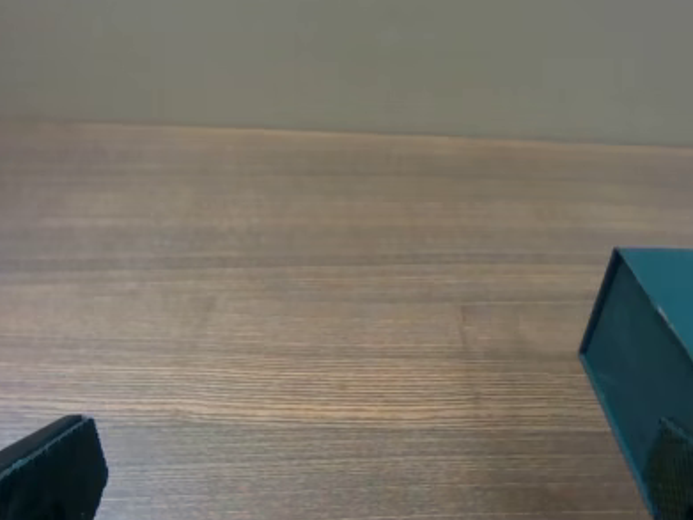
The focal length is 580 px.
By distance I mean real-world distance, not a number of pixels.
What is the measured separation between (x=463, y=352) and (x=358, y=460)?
0.329ft

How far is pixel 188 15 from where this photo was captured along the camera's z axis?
552 mm

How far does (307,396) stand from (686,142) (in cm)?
54.3

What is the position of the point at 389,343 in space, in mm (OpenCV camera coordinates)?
(27, 51, 356)

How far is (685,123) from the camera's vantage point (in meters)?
0.605

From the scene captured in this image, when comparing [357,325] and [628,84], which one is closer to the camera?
[357,325]

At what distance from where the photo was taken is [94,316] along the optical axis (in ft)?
1.214

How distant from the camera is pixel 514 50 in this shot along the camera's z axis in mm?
564

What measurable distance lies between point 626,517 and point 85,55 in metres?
0.593

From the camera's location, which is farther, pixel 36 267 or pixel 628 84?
pixel 628 84

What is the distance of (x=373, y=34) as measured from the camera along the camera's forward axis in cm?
55.9

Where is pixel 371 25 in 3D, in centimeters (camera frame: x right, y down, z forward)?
(2.5, -22.8, 55.3)

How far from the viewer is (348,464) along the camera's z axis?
288 millimetres

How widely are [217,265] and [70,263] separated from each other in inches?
4.02

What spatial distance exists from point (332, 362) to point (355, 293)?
0.065 metres

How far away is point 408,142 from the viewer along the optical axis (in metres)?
0.599

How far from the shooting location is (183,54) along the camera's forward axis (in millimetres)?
573

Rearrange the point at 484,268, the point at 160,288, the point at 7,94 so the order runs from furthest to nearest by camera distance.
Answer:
the point at 7,94 → the point at 484,268 → the point at 160,288

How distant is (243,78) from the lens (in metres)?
0.586

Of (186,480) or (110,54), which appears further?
(110,54)

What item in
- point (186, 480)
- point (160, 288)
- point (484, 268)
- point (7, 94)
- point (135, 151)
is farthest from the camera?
point (7, 94)

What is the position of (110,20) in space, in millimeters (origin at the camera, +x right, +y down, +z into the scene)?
(-226, -230, 555)

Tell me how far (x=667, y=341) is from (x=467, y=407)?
0.110 meters
